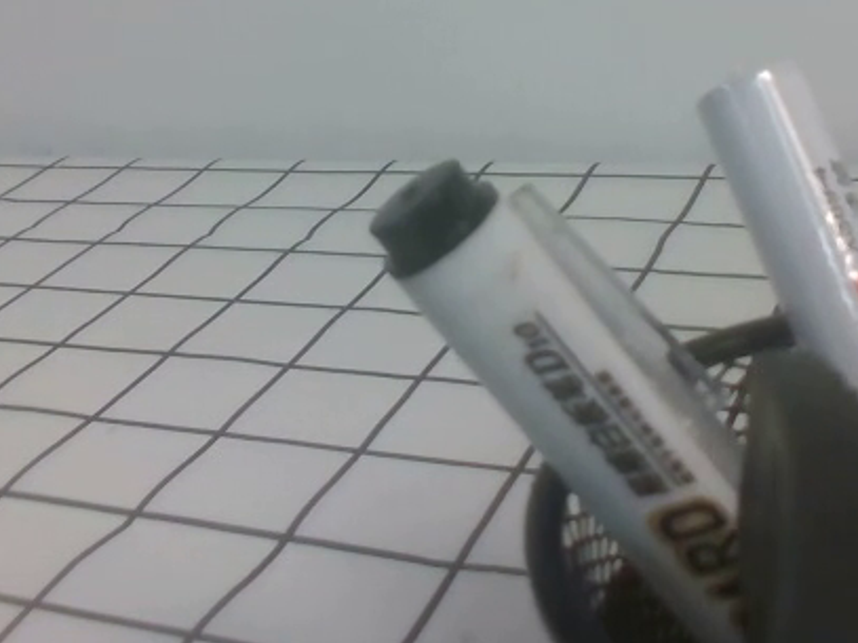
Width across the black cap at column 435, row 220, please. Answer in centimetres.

1.3 cm

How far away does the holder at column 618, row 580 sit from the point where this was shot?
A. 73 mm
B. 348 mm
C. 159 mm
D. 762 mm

C.

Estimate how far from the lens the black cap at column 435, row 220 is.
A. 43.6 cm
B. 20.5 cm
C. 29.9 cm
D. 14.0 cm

D.

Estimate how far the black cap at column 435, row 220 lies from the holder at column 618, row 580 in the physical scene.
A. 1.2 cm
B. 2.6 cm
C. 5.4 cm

C.

